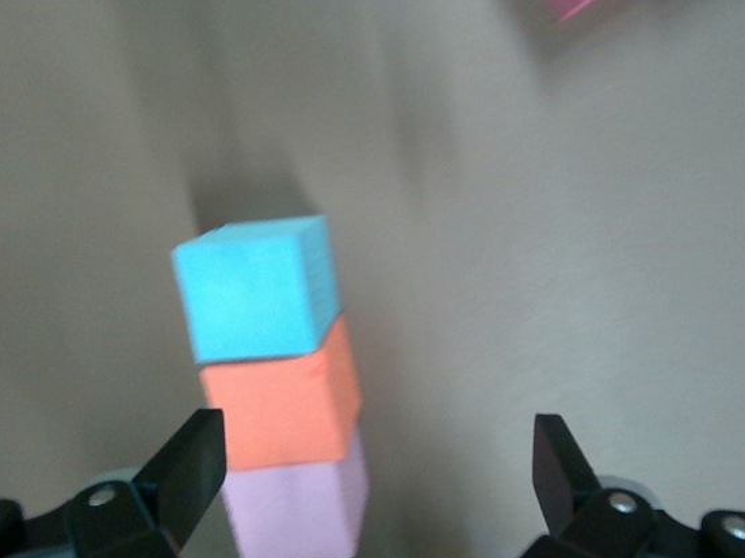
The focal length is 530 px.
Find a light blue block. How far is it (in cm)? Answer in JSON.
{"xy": [256, 283], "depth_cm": 25.0}
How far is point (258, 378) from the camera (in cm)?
26.2
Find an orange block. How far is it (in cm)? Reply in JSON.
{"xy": [290, 409], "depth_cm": 26.6}
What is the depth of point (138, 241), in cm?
31.1
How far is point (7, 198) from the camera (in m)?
0.31
